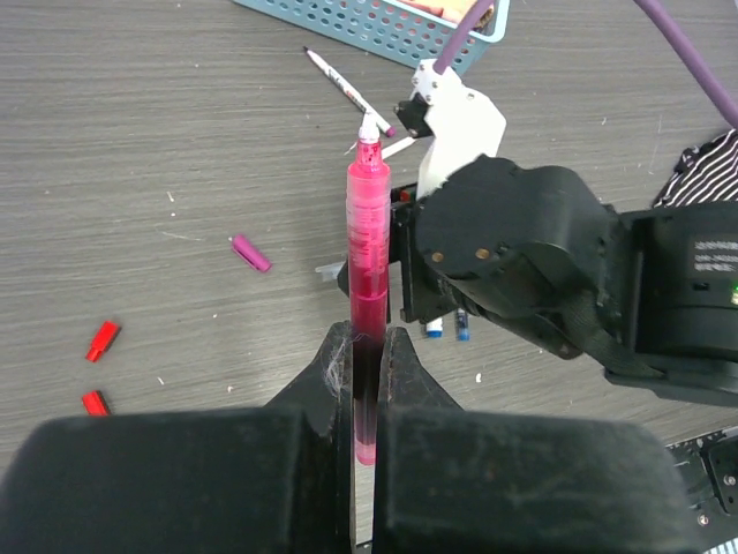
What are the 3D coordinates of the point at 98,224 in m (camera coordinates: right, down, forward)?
(-0.239, -0.048, 0.395)

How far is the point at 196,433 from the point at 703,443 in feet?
2.07

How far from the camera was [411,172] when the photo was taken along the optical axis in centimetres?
48.6

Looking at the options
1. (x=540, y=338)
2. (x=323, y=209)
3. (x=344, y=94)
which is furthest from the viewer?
(x=344, y=94)

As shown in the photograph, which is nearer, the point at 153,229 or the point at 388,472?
the point at 388,472

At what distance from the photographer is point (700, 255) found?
0.19m

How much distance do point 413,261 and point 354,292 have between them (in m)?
0.19

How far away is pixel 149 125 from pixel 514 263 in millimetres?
390

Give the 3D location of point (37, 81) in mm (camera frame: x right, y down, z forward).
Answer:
(-304, -181, 410)

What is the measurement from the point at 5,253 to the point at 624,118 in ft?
2.29

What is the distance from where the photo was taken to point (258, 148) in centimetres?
44.9

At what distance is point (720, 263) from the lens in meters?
0.18

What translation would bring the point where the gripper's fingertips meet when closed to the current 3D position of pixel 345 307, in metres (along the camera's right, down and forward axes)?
(-0.021, 0.010, 0.285)

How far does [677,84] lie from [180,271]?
69.7cm

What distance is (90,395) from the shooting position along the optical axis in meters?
0.35

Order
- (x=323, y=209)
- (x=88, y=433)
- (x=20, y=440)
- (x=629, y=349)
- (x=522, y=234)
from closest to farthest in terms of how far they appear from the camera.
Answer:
(x=88, y=433)
(x=522, y=234)
(x=629, y=349)
(x=20, y=440)
(x=323, y=209)

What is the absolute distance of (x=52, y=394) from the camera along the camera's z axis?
0.36 meters

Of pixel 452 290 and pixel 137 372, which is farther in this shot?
pixel 137 372

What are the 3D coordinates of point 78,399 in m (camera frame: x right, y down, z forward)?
(-0.234, 0.097, 0.361)

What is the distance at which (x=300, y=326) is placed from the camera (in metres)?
0.42

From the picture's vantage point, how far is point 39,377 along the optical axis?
1.173 feet

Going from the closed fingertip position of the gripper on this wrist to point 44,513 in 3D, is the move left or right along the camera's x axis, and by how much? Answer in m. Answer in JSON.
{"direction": "left", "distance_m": 0.020}

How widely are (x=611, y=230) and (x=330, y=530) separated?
187 mm

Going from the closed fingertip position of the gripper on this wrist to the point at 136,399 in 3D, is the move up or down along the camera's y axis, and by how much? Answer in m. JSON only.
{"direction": "down", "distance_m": 0.083}

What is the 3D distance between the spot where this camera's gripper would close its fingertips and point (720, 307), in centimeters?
14.2

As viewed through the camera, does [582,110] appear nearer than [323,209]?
No

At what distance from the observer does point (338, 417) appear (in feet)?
0.25
